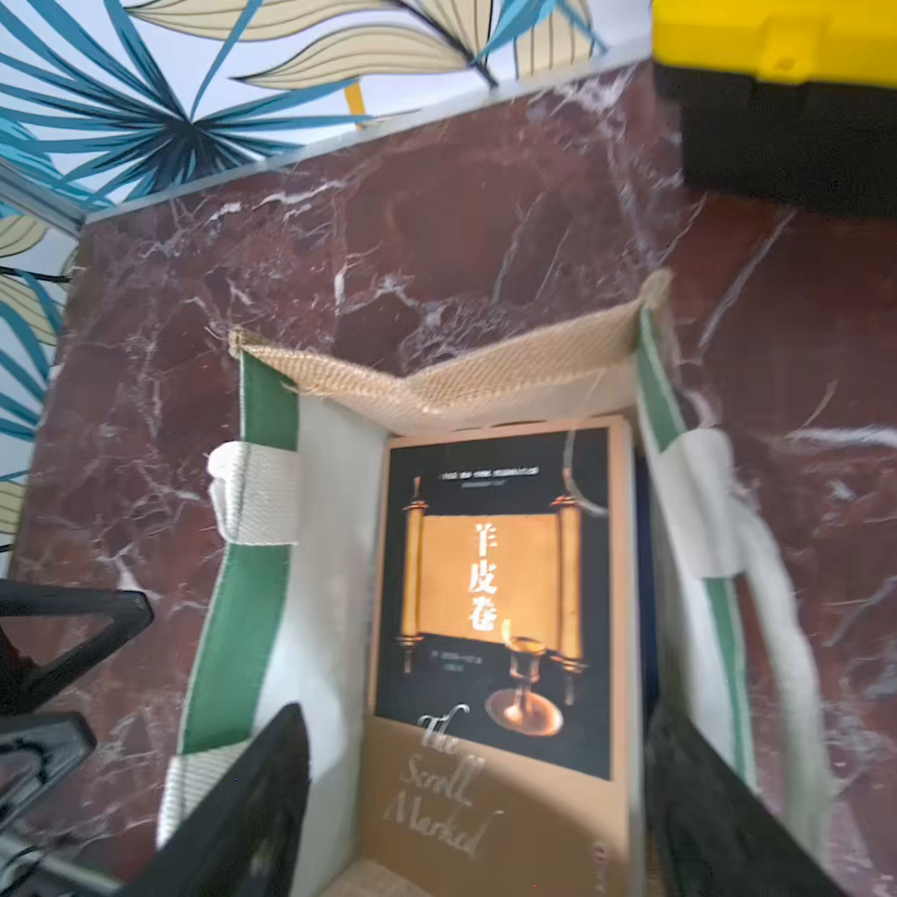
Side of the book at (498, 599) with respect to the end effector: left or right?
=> right
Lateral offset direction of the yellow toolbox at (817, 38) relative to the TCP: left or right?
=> right
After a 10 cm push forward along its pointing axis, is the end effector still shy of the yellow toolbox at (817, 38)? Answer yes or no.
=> yes
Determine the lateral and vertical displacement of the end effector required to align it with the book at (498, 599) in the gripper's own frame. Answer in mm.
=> 11 mm to the right / 90 mm down
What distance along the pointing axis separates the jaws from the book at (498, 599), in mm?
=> 130 mm
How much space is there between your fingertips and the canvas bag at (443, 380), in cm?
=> 13.8 cm
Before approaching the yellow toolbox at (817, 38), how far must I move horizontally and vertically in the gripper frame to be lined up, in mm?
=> 167 mm to the right / 143 mm up
